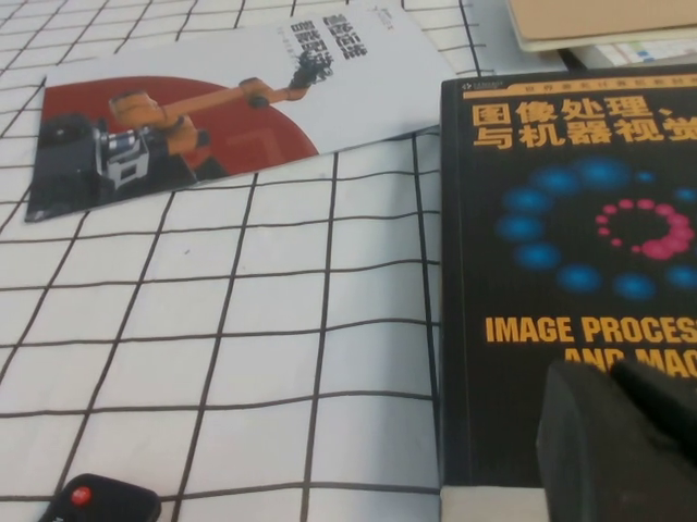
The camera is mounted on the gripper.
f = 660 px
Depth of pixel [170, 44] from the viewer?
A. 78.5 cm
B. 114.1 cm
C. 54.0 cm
C
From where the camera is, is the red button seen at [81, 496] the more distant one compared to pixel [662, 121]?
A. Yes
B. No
B
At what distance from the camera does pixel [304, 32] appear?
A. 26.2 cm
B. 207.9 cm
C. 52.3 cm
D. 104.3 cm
C
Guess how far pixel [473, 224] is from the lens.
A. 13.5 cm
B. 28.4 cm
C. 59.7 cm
B
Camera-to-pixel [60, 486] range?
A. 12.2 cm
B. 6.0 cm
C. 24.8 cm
C
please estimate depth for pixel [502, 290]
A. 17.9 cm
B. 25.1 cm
B
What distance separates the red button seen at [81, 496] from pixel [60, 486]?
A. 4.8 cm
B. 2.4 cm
B
